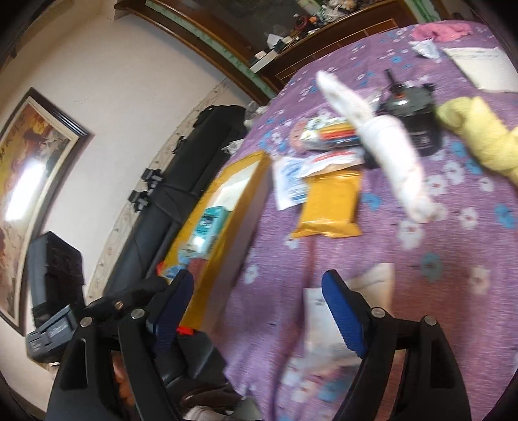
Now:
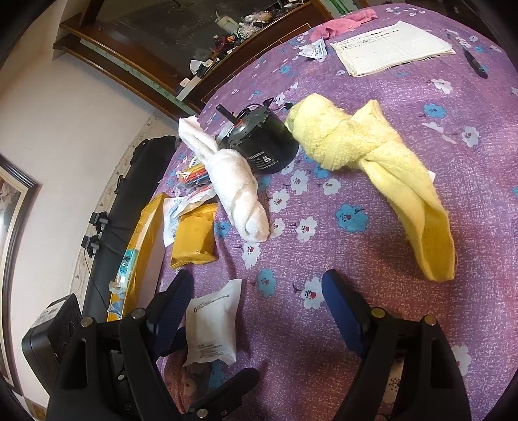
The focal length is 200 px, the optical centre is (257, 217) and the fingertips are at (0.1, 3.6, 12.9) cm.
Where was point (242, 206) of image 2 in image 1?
[416, 180]
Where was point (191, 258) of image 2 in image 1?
[331, 227]
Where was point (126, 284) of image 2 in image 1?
[205, 247]
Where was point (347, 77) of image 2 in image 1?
[472, 87]
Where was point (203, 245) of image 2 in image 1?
[350, 215]
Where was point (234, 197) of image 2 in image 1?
[410, 168]
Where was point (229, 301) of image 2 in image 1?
[387, 286]
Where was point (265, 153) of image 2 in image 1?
[427, 134]
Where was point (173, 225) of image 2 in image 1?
[294, 186]
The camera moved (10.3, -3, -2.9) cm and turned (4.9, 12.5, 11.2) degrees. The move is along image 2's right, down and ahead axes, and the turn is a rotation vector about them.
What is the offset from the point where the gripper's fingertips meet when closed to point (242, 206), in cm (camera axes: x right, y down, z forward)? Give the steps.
Same point in image 1: (416, 180)
Lens distortion: too large to triangulate
Estimated depth: about 17.4 cm
Right of the camera = (x - centre x) * depth / focal length = (242 - 257) * 17.4 / 200 = -1.3 cm
Down from the camera = (y - centre y) * depth / focal length = (206 - 217) * 17.4 / 200 = -1.0 cm
From the fingertips = (right, down, depth) - fingertips = (-1.3, -1.0, 17.4) - (0.1, 3.6, 12.9) = (-1.4, -4.6, 4.5) cm
Would closing now pinch that exact spot? no
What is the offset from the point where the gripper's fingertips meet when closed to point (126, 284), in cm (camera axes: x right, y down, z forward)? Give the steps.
Same point in image 1: (205, 247)
Lens distortion: too large to triangulate
Estimated depth: about 26.1 cm
Right of the camera: about -21.6 cm
Down from the camera: about 10.9 cm
From the fingertips = (right, down, depth) - fingertips = (-21.6, 10.9, 26.1) - (0.1, 3.6, 12.9) = (-21.7, 7.3, 13.2) cm
Would closing now pinch that exact spot? no
